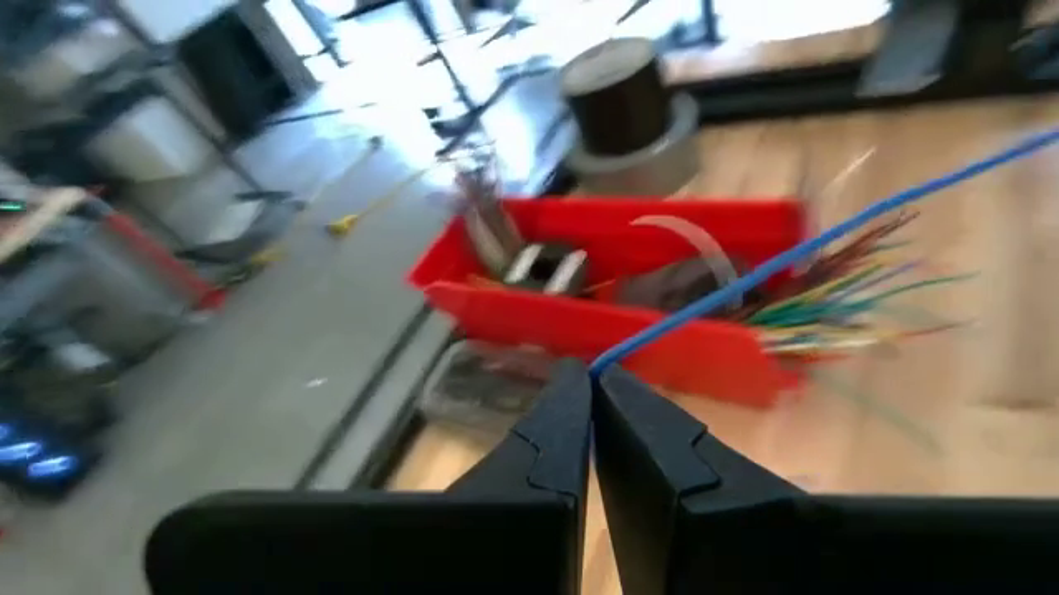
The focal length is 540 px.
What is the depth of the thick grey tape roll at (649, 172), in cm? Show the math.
Real size ≈ 12.4 cm
Edges: (581, 185), (696, 134)
Apparent size = √((696 − 581)² + (185 − 134)²) = 126 px
Depth = focal length × real size ÷ apparent size = 540 × 12.4 ÷ 126 = 53.1 cm
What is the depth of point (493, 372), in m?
0.428
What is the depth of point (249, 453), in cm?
177.6
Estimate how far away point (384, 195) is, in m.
2.771
